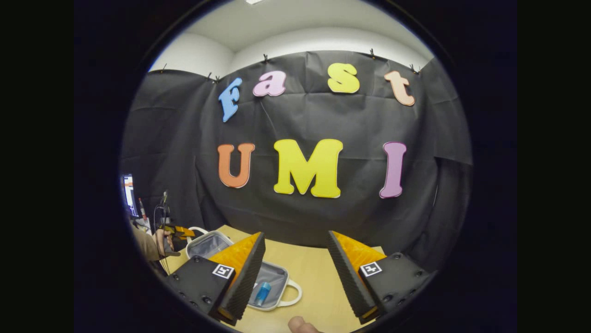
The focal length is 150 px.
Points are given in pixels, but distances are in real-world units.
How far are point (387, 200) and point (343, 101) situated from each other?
615mm

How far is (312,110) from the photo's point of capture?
709 millimetres

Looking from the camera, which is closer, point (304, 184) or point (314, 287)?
point (314, 287)

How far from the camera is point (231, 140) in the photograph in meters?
0.941

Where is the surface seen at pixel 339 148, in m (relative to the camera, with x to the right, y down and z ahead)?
(0.228, -0.175, 0.685)

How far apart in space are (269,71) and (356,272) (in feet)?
3.767

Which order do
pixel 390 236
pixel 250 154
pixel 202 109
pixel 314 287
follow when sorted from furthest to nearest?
pixel 202 109 → pixel 250 154 → pixel 390 236 → pixel 314 287

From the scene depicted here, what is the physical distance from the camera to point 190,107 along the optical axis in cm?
96.3

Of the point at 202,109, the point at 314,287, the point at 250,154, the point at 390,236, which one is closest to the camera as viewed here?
the point at 314,287

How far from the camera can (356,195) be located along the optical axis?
0.682 m

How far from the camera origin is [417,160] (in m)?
0.583

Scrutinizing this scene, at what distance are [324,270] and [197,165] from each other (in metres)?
1.252

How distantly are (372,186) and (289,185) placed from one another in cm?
42.5

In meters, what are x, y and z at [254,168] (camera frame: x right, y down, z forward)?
(-0.221, -0.085, 0.881)

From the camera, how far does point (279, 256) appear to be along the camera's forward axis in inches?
28.91

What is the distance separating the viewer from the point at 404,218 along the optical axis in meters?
0.634

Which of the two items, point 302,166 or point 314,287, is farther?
point 302,166

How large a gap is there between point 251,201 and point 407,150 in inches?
37.58

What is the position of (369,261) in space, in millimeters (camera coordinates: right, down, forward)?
(55, 65, 83)

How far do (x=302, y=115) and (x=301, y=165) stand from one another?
0.302 m

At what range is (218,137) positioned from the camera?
0.988m

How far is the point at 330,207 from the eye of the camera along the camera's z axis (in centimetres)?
72.8
